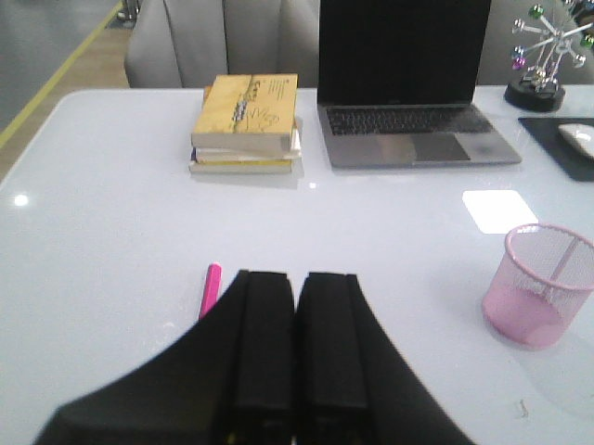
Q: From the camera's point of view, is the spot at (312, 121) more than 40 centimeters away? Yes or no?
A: Yes
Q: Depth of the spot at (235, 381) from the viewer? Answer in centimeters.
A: Estimated at 7.7 centimeters.
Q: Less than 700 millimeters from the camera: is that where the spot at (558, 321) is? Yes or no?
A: Yes
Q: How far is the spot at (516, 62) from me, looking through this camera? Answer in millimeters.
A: Close to 864 millimeters.
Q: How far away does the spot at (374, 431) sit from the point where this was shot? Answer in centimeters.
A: I'd say 6.7 centimeters.
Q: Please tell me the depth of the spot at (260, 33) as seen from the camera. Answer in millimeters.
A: Roughly 1140 millimeters from the viewpoint.
